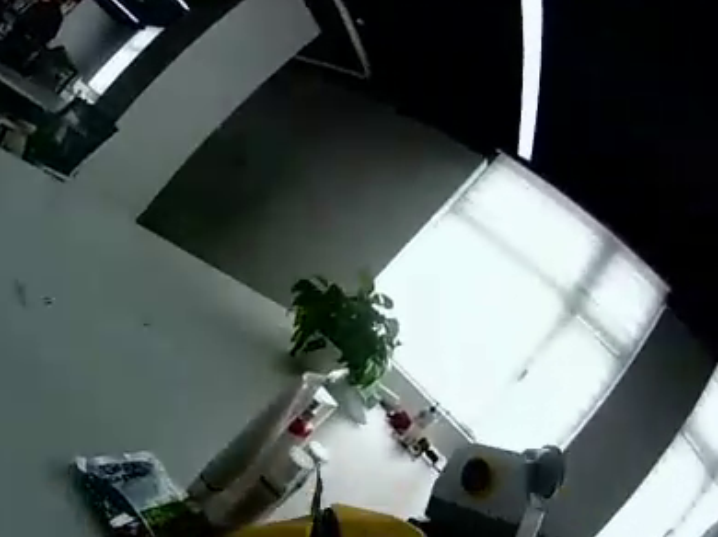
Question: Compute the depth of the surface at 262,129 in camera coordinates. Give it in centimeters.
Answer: The surface at 262,129 sits about 352.1 centimeters away.

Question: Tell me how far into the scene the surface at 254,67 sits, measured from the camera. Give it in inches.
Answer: I'd say 107.0 inches.

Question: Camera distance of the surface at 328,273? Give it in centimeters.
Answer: Close to 286.5 centimeters.

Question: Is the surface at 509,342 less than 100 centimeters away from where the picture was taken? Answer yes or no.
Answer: No.

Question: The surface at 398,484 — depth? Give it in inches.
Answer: That's 34.0 inches.

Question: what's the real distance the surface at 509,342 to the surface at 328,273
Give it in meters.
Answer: It's about 1.380 meters.

